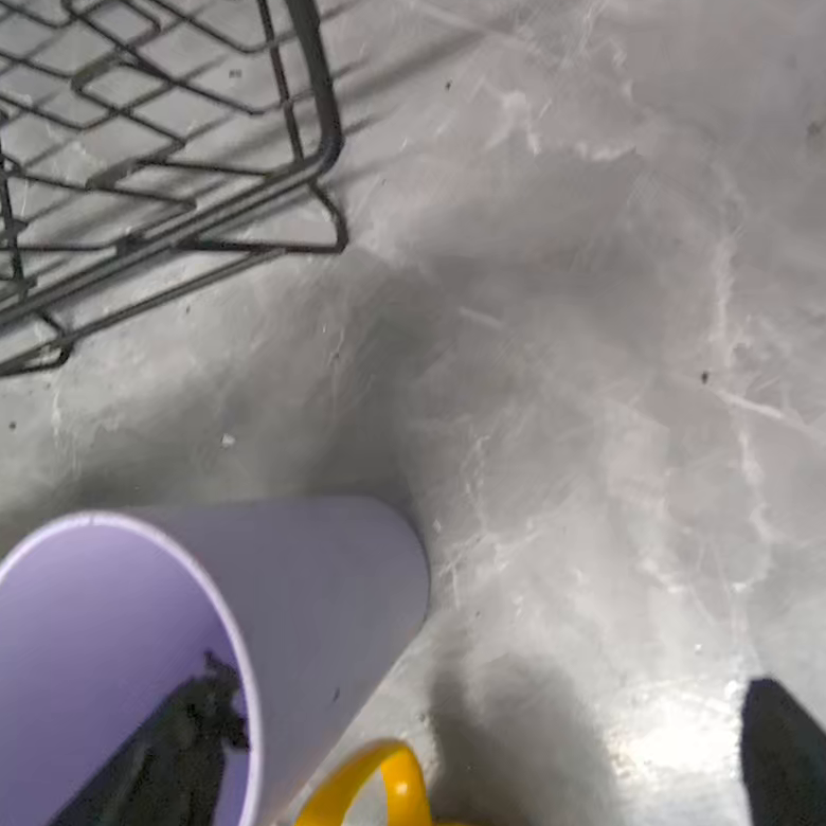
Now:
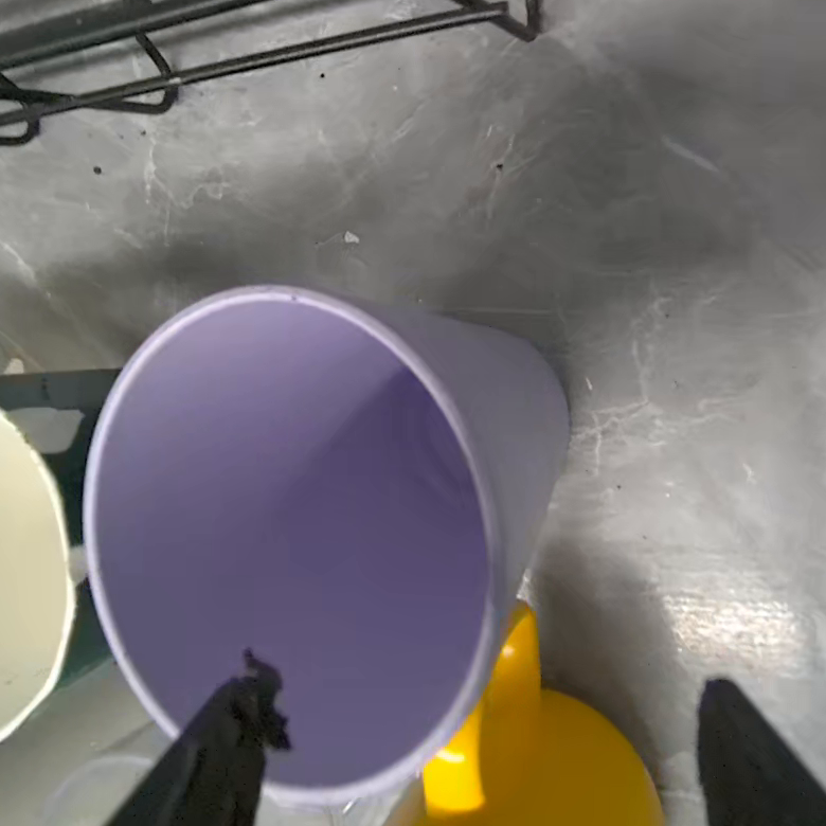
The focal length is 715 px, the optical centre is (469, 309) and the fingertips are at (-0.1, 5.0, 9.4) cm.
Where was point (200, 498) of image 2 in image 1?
[64, 701]
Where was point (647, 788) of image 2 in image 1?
out of view
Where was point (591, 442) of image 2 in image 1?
[448, 577]
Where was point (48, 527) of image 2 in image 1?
out of view
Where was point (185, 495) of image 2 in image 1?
[44, 707]
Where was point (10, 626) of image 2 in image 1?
out of view
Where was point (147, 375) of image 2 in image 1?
out of view
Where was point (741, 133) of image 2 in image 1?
[514, 292]
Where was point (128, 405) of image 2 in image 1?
out of view
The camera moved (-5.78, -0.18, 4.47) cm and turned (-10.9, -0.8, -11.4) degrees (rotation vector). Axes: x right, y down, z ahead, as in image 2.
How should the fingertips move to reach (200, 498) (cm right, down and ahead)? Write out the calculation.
Match in image 1: (64, 701)
Lens distortion: small
With the camera's turn undone = (64, 701) rotated by (10.9, 0.8, 11.4) degrees = (53, 460)
Disparity in x = 53 − 200 = -147 px
Pixels from centre = 53 − 469 = -416 px
Depth = (focal length × move right − pixels from centre × move ahead) / disparity = (715 × (-5.78) − (-416) × 4.47) / (-147) = (-4132.7 − (-1859.52)) / (-147) = -2273.18 / (-147) = 15.5 cm
Right of the camera ≈ -5.8 cm
Down from the camera ≈ 3.8 cm
From the fingertips = (right, down, depth) − fingertips = (-5.8, 3.8, 15.5) − (-0.1, 5.0, 9.4) = (-5.7, -1.2, 6.1) cm
Between the fingers? no
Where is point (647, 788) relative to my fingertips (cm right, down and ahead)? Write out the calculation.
Match in image 1: out of view, so can't triangulate
Depth by eye ≈ 21.8 cm
Right of the camera ≈ 5.4 cm
Down from the camera ≈ 13.8 cm
From the fingertips = (right, down, depth) − fingertips = (5.4, 13.8, 21.8) − (-0.1, 5.0, 9.4) = (5.5, 8.8, 12.4) cm
Between the fingers? no
